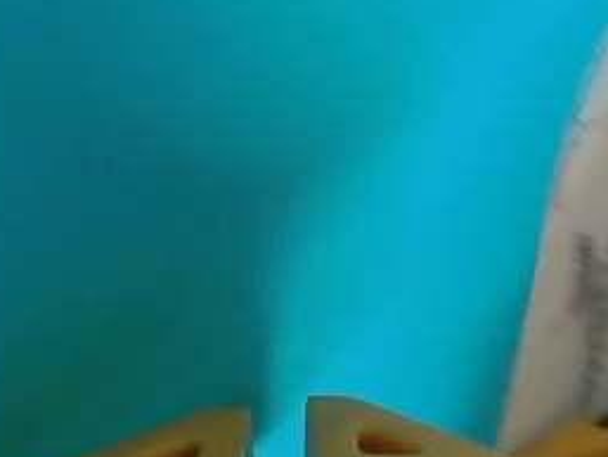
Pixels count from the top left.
depth of pixel (72,363) Around 7.7 cm
depth of pixel (327,280) Around 10.0 cm
depth of pixel (479,119) Around 11.3 cm
